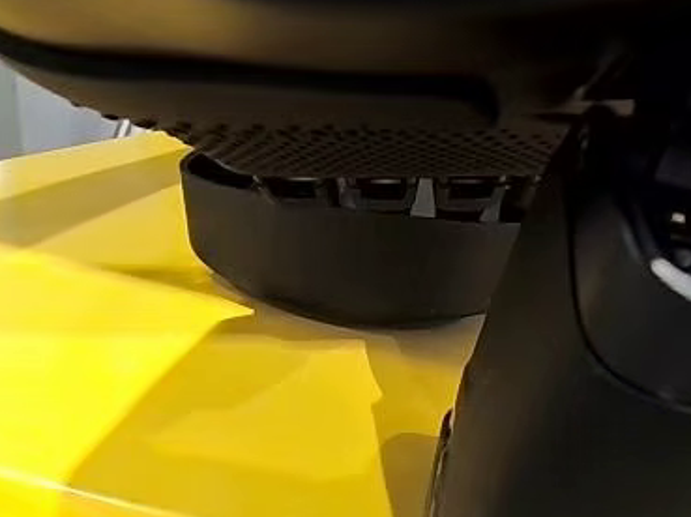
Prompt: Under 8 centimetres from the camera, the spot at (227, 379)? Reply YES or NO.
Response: NO

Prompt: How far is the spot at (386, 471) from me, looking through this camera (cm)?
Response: 12.1

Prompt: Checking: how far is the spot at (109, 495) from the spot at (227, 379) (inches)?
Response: 1.4

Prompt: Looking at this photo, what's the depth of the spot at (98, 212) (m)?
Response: 0.260

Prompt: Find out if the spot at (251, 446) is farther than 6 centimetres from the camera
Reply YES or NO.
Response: YES

